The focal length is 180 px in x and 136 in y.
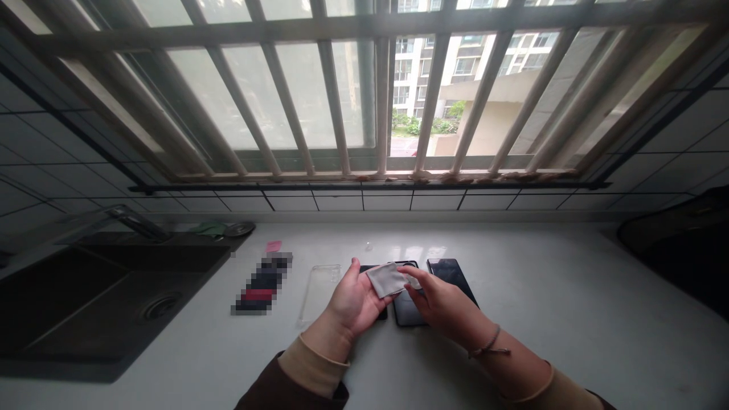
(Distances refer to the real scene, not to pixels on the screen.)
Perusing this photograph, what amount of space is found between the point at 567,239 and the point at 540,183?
0.22 meters

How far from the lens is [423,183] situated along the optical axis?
0.51 meters

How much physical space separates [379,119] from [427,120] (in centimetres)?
10.7

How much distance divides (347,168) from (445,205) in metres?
0.34

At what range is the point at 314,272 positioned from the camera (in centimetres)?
45.4

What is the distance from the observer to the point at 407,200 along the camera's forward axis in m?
0.57

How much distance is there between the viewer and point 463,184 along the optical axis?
0.51m

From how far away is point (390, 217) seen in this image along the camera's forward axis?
60.3 cm

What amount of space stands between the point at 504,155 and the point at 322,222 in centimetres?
58.6

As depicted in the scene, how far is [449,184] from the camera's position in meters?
0.51

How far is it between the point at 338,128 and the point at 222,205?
52.1 centimetres

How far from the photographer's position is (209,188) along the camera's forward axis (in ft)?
1.85

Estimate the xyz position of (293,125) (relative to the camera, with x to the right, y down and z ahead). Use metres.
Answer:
(-0.176, -0.247, 0.422)

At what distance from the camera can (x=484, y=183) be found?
507 mm

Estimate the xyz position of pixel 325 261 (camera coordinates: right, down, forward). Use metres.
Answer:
(-0.116, 0.196, 0.480)

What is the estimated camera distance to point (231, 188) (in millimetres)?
562

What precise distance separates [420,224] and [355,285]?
0.36 metres

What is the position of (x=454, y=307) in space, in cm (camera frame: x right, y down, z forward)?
(12.8, 20.7, 27.9)
